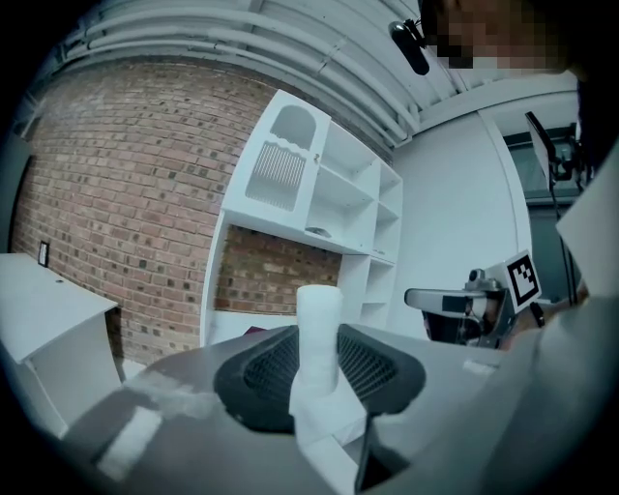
<question>Depth-wise, the small white cylinder at (319, 324) or the surface at (345, 148): which comes first? Format: JSON</question>
<answer>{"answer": "small white cylinder at (319, 324)"}</answer>
<question>Range to the surface at (206, 276) in centimetres? Format: JSON</question>
<answer>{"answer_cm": 38.3}</answer>
<question>is the surface at (251, 272) nearer to camera compared to the surface at (418, 303)
Format: JSON</question>
<answer>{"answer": false}</answer>
<question>Range to the surface at (429, 193) in centimetres? Format: JSON</question>
<answer>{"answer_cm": 99.4}</answer>
<question>The surface at (426, 186) is it farther from camera than the surface at (228, 171)? Format: JSON</question>
<answer>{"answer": true}</answer>
<question>How distant is the small white cylinder at (319, 324) from the surface at (418, 303) in centimetres? Format: JSON</question>
<answer>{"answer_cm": 15.1}</answer>
